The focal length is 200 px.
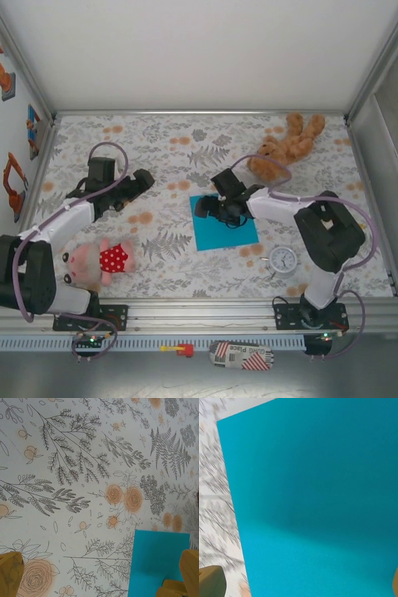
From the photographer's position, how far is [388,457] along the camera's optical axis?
0.272 ft

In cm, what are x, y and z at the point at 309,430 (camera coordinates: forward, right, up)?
(9.8, 0.6, 3.3)

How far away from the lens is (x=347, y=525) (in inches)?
3.78

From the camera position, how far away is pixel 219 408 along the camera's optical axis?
0.409 ft

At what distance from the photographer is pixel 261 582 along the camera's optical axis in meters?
0.13

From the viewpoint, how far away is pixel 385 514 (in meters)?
0.09

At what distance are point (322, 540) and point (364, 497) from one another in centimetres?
3.2

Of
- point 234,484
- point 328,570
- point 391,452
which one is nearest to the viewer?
point 391,452

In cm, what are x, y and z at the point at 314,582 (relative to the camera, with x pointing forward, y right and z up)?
(11.1, 0.9, -4.9)

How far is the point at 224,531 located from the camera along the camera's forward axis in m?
0.14

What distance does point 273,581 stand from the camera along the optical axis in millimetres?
125

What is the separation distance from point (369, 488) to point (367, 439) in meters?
0.02

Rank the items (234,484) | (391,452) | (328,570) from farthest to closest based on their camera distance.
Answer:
1. (234,484)
2. (328,570)
3. (391,452)

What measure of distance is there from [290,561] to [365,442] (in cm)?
7.7

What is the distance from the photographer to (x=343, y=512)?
9.6 centimetres

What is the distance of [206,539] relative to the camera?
5.95 inches

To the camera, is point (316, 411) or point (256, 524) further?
point (256, 524)

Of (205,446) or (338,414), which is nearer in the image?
(338,414)

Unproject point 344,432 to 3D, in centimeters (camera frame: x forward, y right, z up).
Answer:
(9.0, 2.1, 3.0)

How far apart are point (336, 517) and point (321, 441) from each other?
38 mm

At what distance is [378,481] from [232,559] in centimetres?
11.2
